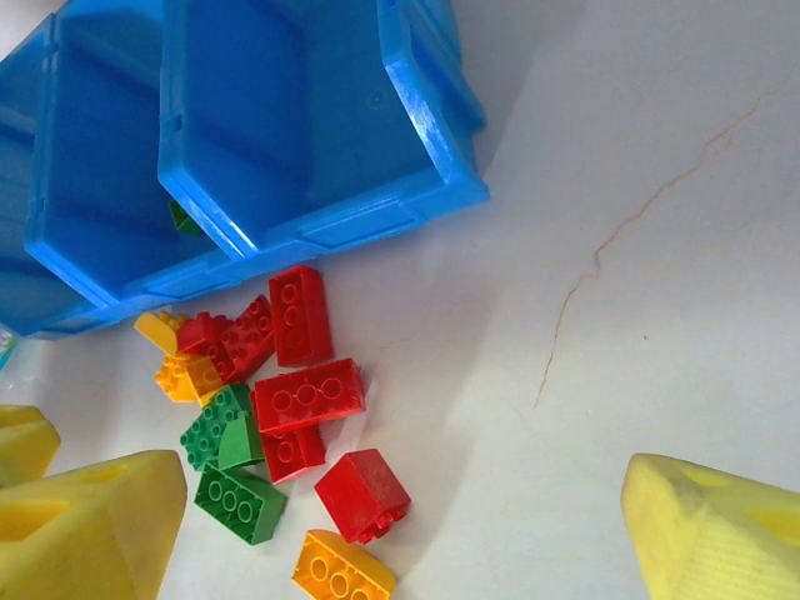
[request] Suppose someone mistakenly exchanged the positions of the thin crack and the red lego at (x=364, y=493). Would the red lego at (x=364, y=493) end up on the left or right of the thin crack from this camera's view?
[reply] right
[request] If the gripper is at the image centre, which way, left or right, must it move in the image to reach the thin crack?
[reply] right
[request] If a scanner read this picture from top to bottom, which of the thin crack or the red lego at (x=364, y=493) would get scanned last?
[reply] the red lego
